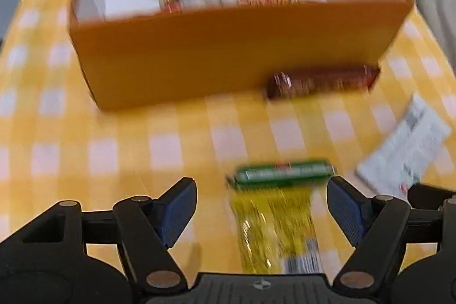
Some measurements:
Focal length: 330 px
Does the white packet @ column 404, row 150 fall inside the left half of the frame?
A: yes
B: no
B
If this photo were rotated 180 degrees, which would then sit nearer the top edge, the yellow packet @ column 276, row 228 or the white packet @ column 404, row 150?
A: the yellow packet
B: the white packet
A
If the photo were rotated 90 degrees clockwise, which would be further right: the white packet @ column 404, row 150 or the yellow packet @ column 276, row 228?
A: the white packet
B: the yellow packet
A
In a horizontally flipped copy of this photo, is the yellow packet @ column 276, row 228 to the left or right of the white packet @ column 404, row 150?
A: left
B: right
B
